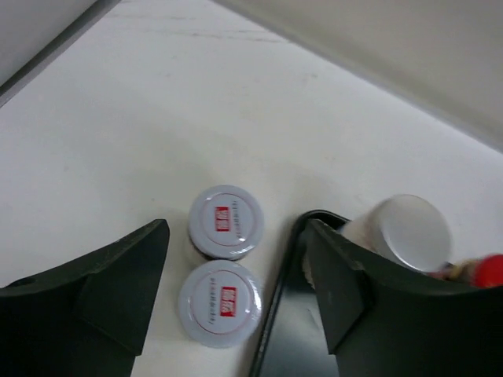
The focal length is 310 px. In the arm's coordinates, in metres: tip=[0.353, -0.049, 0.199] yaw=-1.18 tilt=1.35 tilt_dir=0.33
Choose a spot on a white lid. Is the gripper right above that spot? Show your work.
White lid: at (221, 298)
Spot straight below the gripper: (207, 267)
Offset right in the image ≈ 0.011 m
Offset up in the image ≈ -0.022 m
Image right, in the arm's axes = (cos(yaw), sin(yaw)) = (cos(-1.18), sin(-1.18)) = (0.381, -0.925)
Image up, in the arm's axes = (-sin(yaw), cos(yaw)) = (0.925, 0.381)
Move = offset right * image right + offset up * image up = 0.011 * (0.381, -0.925) + (-0.022) * (0.925, 0.381) = (-0.016, -0.019) m
Target = tip + move = (0.353, -0.049) + (-0.016, -0.019) = (0.337, -0.068) m
Length of the move = sqrt((-0.016)^2 + (-0.019)^2) = 0.025 m
Lined up (within 0.02 m)? 0.025 >= 0.02, so no
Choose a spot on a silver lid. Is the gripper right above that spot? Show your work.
Silver lid: at (409, 231)
Spot straight below the gripper: (207, 267)
Offset right in the image ≈ 0.134 m
Offset up in the image ≈ 0.020 m
Image right, in the arm's axes = (cos(yaw), sin(yaw)) = (cos(-1.18), sin(-1.18)) = (0.381, -0.925)
Image up, in the arm's axes = (-sin(yaw), cos(yaw)) = (0.925, 0.381)
Move = offset right * image right + offset up * image up = 0.134 * (0.381, -0.925) + 0.020 * (0.925, 0.381) = (0.070, -0.116) m
Target = tip + move = (0.353, -0.049) + (0.070, -0.116) = (0.423, -0.165) m
Length of the move = sqrt(0.070^2 + (-0.116)^2) = 0.135 m
Lined up (within 0.02 m)? 0.135 >= 0.02, so no
